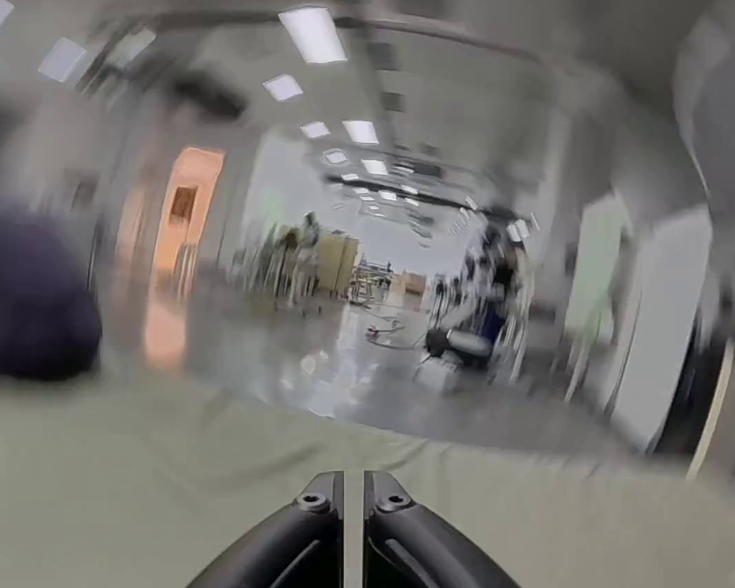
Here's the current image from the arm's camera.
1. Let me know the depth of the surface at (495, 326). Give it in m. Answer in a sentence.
It's 4.26 m away.
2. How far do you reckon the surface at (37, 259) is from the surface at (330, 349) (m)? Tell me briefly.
3.12 m or so.
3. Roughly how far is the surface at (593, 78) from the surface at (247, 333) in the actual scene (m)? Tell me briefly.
Around 4.75 m, point to point.
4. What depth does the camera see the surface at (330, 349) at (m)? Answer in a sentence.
The surface at (330, 349) sits about 3.74 m away.
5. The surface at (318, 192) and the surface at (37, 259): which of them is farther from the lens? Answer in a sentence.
The surface at (318, 192) is further away.
